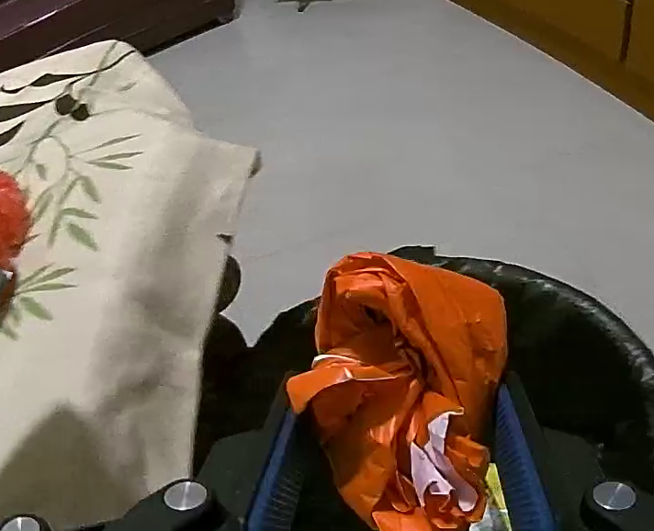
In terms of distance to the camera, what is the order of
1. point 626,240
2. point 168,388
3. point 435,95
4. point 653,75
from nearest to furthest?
point 168,388 < point 626,240 < point 653,75 < point 435,95

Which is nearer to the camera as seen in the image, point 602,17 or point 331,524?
point 331,524

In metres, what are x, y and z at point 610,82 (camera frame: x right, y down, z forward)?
(0.732, -0.483, 1.298)

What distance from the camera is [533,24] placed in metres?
1.506

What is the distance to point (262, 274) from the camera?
105.7 centimetres

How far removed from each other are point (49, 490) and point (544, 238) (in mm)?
995

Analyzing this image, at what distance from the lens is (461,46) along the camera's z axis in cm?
162.1

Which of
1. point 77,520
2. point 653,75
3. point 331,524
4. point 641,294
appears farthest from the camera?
point 653,75

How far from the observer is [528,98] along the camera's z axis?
4.461ft

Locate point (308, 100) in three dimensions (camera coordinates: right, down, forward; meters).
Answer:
(-0.057, -0.446, 1.500)

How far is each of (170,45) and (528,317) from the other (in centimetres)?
201.1

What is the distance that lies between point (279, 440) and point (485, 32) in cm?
183.4

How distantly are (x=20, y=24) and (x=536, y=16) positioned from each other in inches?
65.61

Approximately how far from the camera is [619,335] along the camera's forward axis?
0.901ft

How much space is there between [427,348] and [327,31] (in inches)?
75.49

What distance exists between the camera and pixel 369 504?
0.317 feet

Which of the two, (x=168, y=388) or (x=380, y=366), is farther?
(x=168, y=388)

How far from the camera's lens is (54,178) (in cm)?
28.0

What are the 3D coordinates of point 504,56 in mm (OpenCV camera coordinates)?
(514, -621, 1541)

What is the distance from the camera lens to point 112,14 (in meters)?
1.744

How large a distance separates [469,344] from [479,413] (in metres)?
0.013

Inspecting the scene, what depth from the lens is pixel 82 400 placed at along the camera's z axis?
0.181 m
